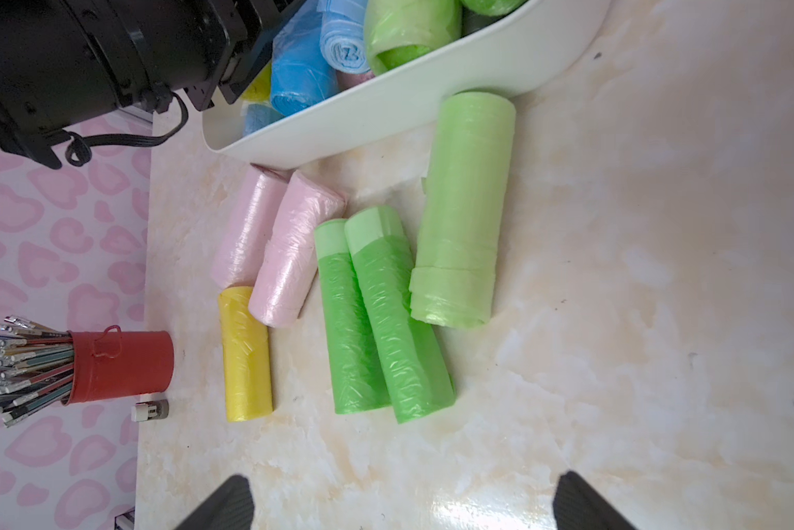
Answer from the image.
From the viewpoint of someone looking back toward the camera, is the pale green roll @ (413, 22) left of the yellow roll @ (244, 332)?
yes

Under the convention that brightness falls off with distance from the lens in a depth image, which object shows up more dimly, the yellow roll @ (244, 332) or the pale green roll @ (413, 22)?
the yellow roll

Which would be the incorrect pick if the instruction was 'take the one on the right in this view', the yellow roll @ (244, 332) or the pale green roll @ (413, 22)?
the yellow roll

With two side-by-side cameras at this spot, which would have the smaller pixel offset between views: the yellow roll @ (244, 332) or the pale green roll @ (413, 22)?
the yellow roll

